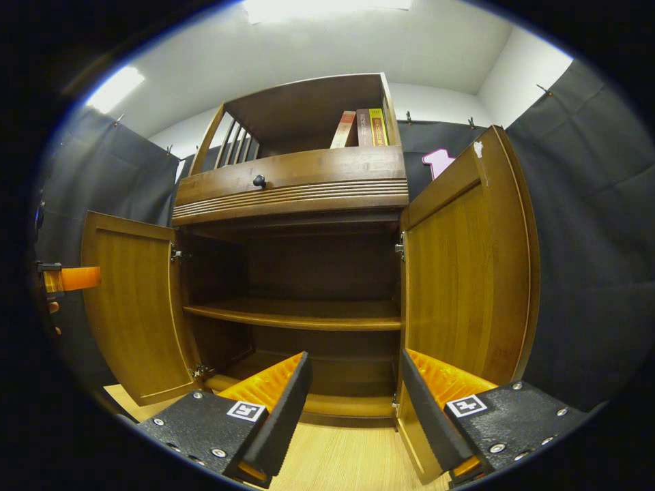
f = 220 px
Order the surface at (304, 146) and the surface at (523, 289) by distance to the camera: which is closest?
the surface at (523, 289)
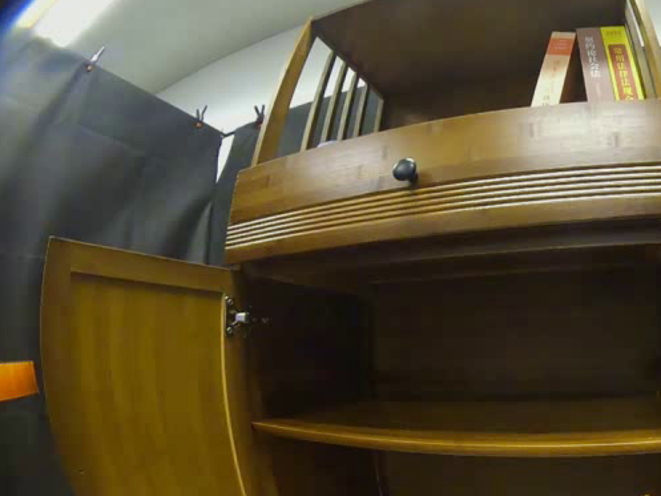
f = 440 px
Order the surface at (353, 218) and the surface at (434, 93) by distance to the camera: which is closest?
the surface at (353, 218)
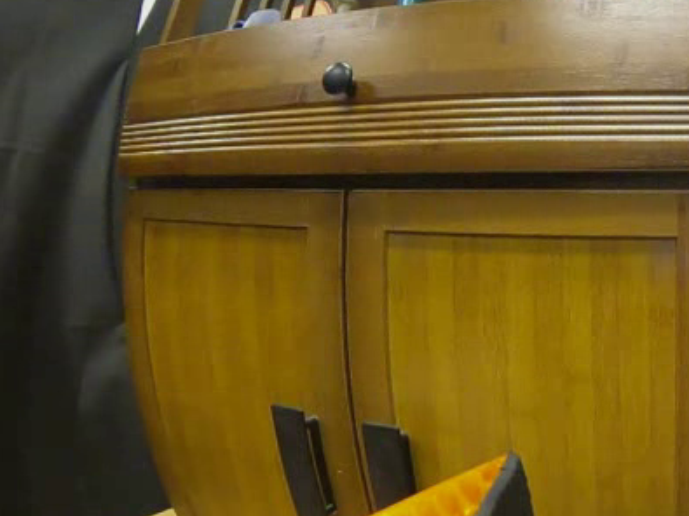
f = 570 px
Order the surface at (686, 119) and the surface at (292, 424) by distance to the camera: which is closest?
the surface at (686, 119)
